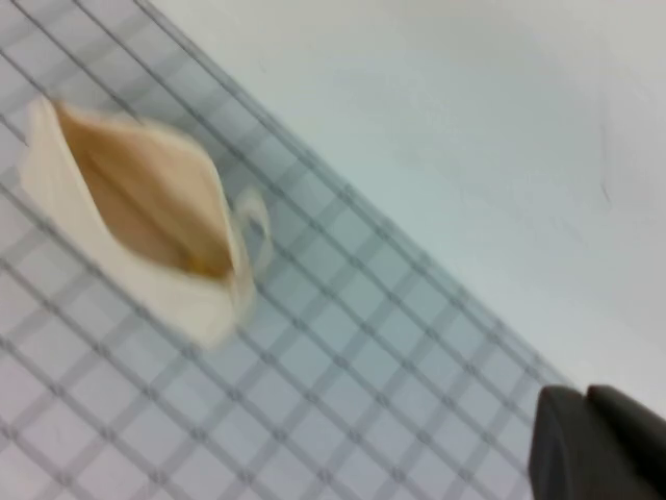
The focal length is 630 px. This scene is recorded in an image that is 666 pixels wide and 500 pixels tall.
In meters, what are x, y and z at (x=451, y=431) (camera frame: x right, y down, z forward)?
(0.103, 0.144, 0.543)

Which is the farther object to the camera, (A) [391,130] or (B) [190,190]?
(A) [391,130]

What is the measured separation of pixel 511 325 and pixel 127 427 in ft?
1.16

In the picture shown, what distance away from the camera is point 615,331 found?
0.54 meters

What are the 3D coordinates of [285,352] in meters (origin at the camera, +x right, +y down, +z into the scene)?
(-0.037, 0.072, 0.511)

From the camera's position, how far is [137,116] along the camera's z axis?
1.696ft

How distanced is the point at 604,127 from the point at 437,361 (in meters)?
0.24

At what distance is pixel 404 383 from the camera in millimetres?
540

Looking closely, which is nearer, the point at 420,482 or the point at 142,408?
the point at 142,408

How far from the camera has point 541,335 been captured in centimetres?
59.1

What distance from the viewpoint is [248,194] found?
21.19 inches

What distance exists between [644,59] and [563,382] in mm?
329

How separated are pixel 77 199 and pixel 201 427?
0.19 metres

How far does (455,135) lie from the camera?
486 millimetres

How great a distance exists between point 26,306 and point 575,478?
0.45 m

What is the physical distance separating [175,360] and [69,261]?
107 mm

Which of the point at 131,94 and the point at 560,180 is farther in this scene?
the point at 131,94

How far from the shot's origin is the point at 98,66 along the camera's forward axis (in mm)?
516

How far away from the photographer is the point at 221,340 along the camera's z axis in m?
0.49

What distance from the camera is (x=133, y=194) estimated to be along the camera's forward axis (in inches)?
19.37

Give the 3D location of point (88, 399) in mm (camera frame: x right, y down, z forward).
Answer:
(-173, 97, 454)
